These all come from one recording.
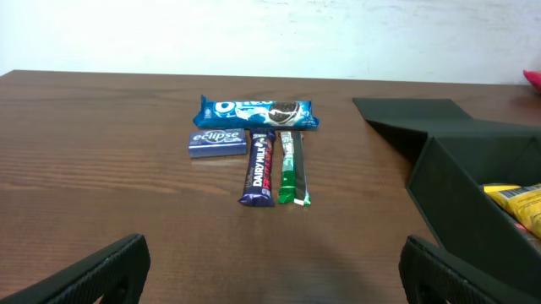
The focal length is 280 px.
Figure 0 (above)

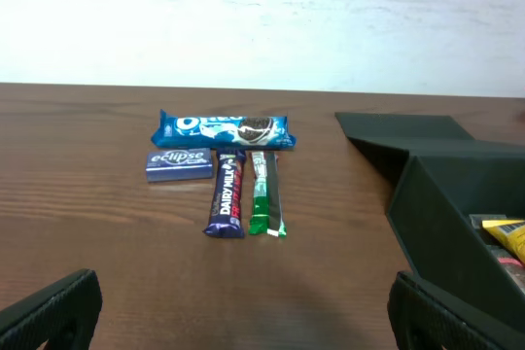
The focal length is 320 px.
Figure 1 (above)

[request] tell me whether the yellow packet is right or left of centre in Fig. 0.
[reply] right
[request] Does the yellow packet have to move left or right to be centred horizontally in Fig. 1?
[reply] left
